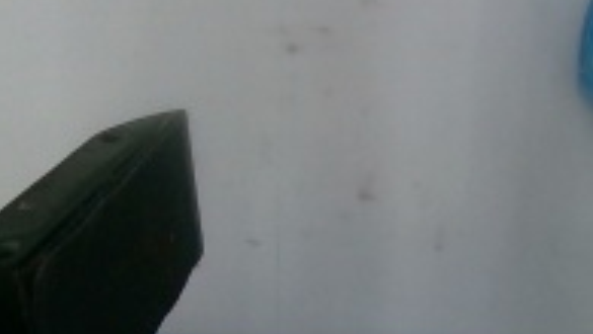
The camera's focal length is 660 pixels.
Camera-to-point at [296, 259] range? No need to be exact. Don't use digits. thirteen inches
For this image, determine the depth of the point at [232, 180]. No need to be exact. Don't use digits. thirteen inches
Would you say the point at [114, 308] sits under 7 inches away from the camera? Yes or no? yes
